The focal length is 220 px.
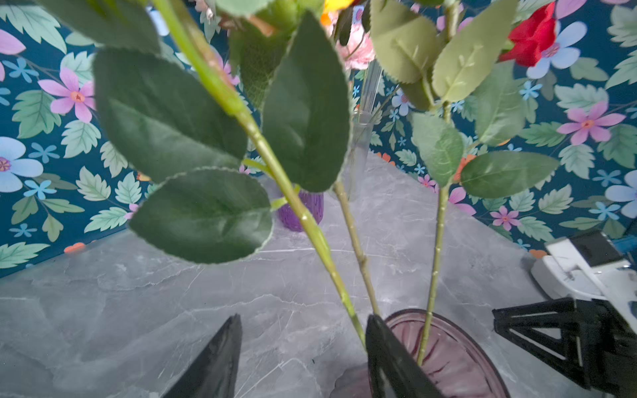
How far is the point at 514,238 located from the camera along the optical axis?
58.2cm

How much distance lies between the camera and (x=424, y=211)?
584mm

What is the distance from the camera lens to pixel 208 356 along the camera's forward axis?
6.7 centimetres

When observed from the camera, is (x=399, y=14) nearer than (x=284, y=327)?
Yes

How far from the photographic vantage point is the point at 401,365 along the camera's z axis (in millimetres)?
71

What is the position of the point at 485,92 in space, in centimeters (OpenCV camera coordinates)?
(12.4, -7.1, 15.3)

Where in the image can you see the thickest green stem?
(303, 221)

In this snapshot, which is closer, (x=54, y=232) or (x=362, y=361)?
(x=362, y=361)

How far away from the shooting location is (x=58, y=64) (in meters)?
0.324

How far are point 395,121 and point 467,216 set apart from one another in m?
0.347

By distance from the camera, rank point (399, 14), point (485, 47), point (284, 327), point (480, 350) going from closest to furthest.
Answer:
point (485, 47) < point (399, 14) < point (480, 350) < point (284, 327)

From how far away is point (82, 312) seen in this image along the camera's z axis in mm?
366

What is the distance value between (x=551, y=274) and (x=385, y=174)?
40.3 centimetres

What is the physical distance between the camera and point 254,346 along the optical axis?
1.144 feet

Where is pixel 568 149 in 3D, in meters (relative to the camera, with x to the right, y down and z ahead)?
(0.537, -0.101, 0.453)

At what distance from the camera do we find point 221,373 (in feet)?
0.218

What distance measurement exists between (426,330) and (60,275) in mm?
594

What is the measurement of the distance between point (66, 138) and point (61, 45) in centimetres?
13.3
